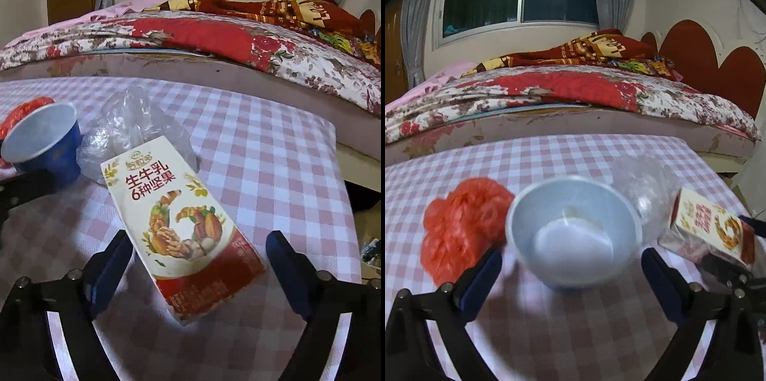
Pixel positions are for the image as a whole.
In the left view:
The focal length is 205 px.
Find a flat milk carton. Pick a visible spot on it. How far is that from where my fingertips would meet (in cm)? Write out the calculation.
Where the fingertips would meet: at (199, 234), depth ~ 12.9 cm
Flat milk carton: at (183, 225), depth ~ 9.9 cm
Ahead = object depth - fingertip depth = 9.9 - 12.9 = -3.0 cm
Right of the fingertips ~ -0.8 cm
Down from the fingertips ~ -1.3 cm
Distance = sqrt(ahead**2 + right**2 + down**2) = sqrt((-3.0)**2 + (-0.8)**2 + (-1.3)**2) = 3.4 cm
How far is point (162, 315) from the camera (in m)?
0.098
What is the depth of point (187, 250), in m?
0.092
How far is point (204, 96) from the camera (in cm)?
26.4
